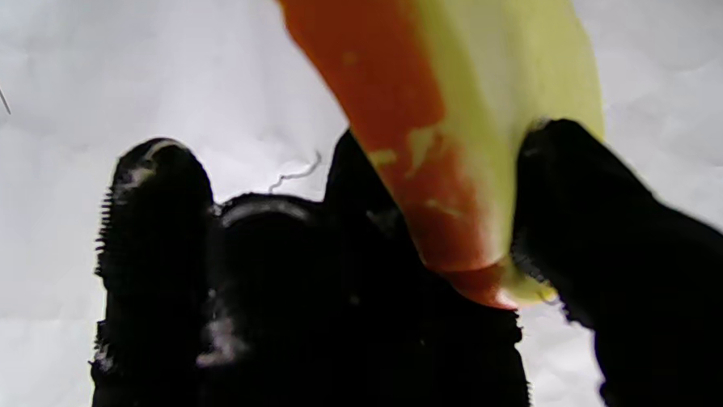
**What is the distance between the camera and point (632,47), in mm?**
624mm.

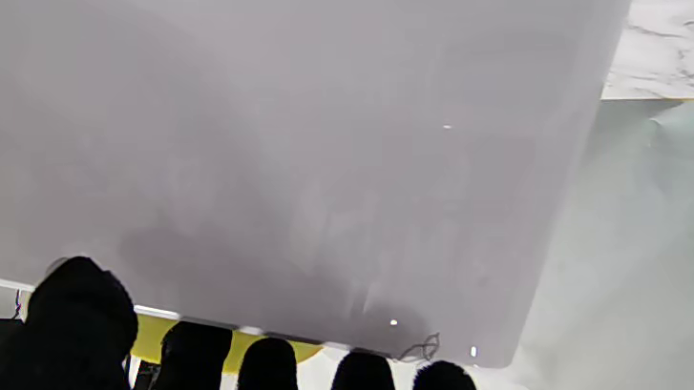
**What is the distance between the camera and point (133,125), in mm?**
128mm.

